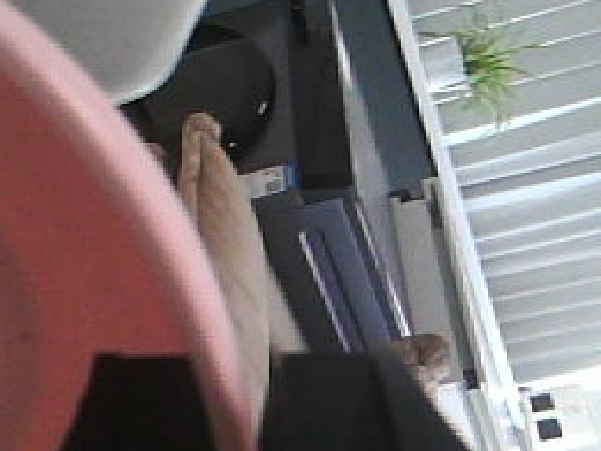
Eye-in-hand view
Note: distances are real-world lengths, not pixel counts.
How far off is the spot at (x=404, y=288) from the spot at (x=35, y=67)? roughly 210.8 cm
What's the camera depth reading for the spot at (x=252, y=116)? roughly 193.0 cm
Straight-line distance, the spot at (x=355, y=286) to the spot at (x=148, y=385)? roughly 178.5 cm
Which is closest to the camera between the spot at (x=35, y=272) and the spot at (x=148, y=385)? the spot at (x=148, y=385)
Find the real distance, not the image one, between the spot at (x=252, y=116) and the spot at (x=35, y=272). roughly 178.7 cm
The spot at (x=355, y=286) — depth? roughly 189.1 cm
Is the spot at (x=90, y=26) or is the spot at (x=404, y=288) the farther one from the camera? the spot at (x=404, y=288)
